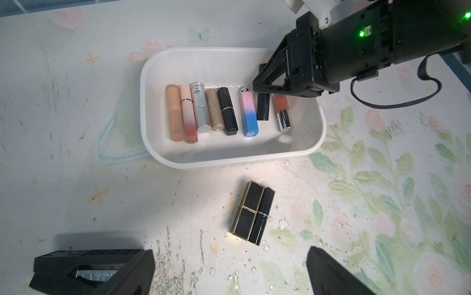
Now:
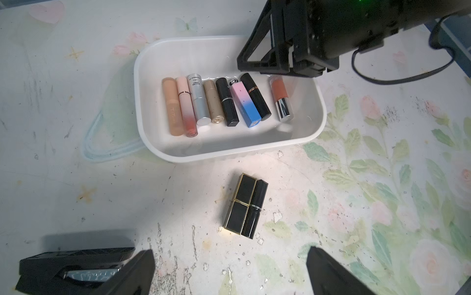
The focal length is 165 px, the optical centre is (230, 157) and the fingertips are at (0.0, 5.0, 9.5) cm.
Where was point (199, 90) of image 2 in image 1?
[202, 98]
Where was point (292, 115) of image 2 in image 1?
[292, 127]
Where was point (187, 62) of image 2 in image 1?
[193, 71]
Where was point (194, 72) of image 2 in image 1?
[198, 80]
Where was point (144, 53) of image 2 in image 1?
[151, 61]
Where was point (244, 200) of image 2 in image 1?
[252, 207]
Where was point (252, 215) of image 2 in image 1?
[259, 222]
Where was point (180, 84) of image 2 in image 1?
[183, 92]
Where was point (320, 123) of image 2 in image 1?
[319, 136]
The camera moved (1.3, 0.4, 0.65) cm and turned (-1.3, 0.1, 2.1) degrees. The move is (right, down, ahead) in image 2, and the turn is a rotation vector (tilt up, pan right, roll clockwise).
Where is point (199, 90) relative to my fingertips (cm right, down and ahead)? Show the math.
Same point in image 1: (202, 98)
Lens distortion: small
With the camera's turn undone = (202, 98) rotated by (1.3, -0.1, -2.1) degrees = (199, 95)
Disparity in y = 95 - 90 = 5 px, too small to triangulate
Depth by eye ~ 25.9 cm
Right of the camera ~ -4.8 cm
Down from the camera ~ -9.9 cm
Offset = (right, down, depth) - fingertips = (-4.8, -9.9, 25.9) - (0.0, 5.0, 9.5) = (-4.8, -14.9, 16.4) cm
Between the fingers? no
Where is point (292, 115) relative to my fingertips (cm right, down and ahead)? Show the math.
Same point in image 1: (292, 127)
Lens distortion: small
With the camera's turn undone = (292, 127) rotated by (1.3, -0.1, -2.1) degrees = (291, 121)
Disparity in y = 121 - 115 = 6 px, too small to triangulate
Depth by eye ~ 27.1 cm
Right of the camera ~ 10.2 cm
Down from the camera ~ -6.4 cm
Offset = (right, down, depth) - fingertips = (10.2, -6.4, 27.1) - (0.0, 5.0, 9.5) = (10.2, -11.4, 17.6) cm
Between the fingers? no
